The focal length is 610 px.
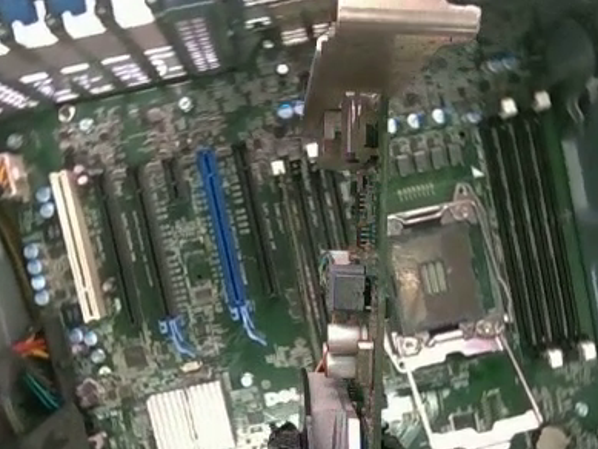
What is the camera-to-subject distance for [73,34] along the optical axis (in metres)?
0.26

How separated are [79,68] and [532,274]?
273mm

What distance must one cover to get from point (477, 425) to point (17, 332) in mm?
272

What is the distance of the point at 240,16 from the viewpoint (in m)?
0.32

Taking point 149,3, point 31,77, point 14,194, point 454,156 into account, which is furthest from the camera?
point 454,156

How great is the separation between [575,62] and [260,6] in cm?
17.1

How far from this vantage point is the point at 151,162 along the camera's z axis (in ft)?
1.16

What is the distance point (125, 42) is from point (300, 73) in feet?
0.36

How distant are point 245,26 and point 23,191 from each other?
0.15 metres

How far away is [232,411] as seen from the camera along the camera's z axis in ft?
1.16

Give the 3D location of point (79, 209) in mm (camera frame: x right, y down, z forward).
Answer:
(-125, -8, 345)

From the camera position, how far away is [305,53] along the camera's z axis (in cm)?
35.4

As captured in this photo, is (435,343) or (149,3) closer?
(149,3)

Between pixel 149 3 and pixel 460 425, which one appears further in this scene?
pixel 460 425

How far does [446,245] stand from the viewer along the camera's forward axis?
0.36 m

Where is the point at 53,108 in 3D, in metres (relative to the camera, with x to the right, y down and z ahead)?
(-0.141, -0.066, 0.352)

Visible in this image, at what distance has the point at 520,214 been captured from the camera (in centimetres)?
35.8

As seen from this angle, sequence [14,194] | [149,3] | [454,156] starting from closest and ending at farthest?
[149,3] → [14,194] → [454,156]

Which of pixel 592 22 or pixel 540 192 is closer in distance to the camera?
pixel 592 22

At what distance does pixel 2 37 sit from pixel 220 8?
89 mm

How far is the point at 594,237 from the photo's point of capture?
346 millimetres

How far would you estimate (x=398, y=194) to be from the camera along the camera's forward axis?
0.36 metres

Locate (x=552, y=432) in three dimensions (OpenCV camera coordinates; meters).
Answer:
(0.153, 0.126, 0.356)
